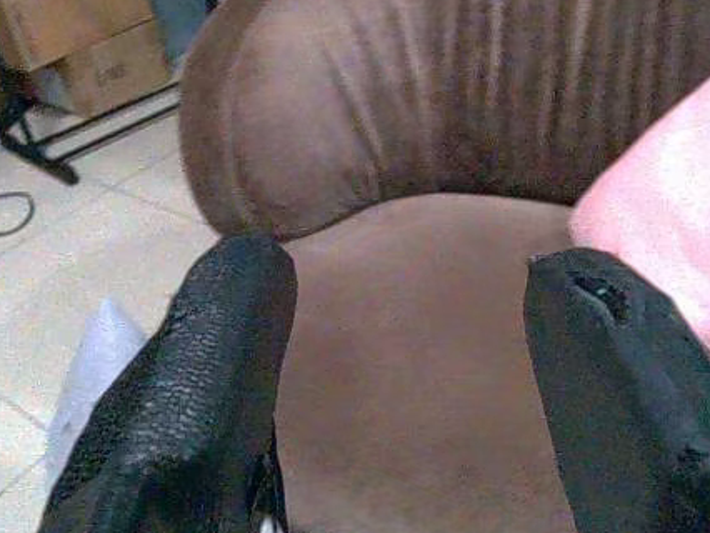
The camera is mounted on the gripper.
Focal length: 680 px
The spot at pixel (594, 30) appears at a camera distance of 78.1 cm.
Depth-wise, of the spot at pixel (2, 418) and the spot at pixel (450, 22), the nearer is the spot at pixel (450, 22).
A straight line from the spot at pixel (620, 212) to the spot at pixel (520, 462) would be 25.6 cm long.
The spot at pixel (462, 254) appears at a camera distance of 78.7 cm.
